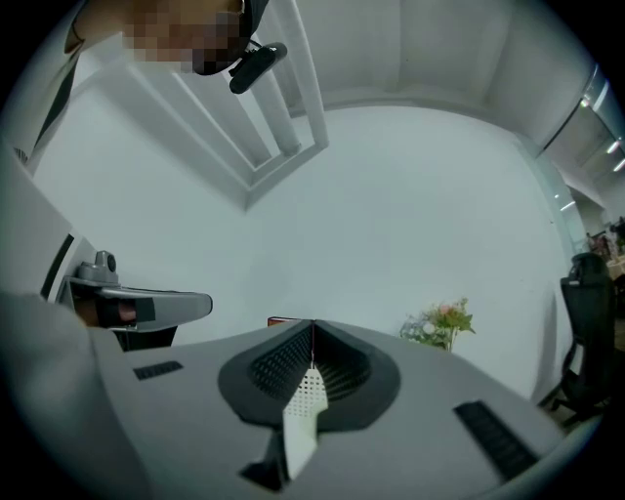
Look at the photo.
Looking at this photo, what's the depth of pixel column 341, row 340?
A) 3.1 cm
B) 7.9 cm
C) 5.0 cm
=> B
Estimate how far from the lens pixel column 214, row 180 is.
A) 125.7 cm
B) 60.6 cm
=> B
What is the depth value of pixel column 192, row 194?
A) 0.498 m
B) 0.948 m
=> A
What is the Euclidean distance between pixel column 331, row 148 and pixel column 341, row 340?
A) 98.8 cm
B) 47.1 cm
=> A
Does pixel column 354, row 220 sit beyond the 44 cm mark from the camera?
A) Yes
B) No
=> A
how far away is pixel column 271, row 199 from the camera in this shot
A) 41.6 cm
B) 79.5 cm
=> B
